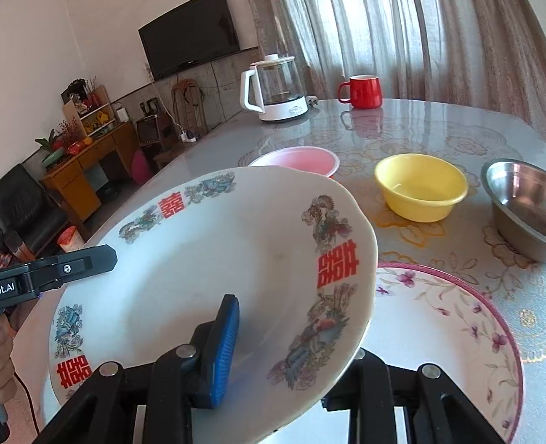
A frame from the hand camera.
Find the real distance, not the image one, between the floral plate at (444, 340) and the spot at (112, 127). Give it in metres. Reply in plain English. The straight-line distance between the floral plate at (444, 340) and the spot at (112, 127) is 3.286 metres.
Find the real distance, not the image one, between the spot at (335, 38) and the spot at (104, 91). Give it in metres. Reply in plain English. The straight-line distance between the spot at (335, 38) and the spot at (104, 91) is 2.647 metres.
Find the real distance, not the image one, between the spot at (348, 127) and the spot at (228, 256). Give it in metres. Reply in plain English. The straight-line distance between the spot at (348, 127) and the spot at (228, 256) is 0.471 metres.
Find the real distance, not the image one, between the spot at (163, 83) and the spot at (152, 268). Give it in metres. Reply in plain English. The straight-line distance between the spot at (163, 83) and the spot at (152, 268) is 2.565 metres.
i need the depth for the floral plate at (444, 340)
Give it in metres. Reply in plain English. The range from the camera to the floral plate at (444, 340) is 0.146 metres.
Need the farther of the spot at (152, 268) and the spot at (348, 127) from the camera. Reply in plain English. Of the spot at (152, 268) and the spot at (348, 127), the camera is farther from the spot at (348, 127).
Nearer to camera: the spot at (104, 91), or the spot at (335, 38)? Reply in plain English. In the comparison between the spot at (104, 91) and the spot at (335, 38), the closer to the camera is the spot at (335, 38).
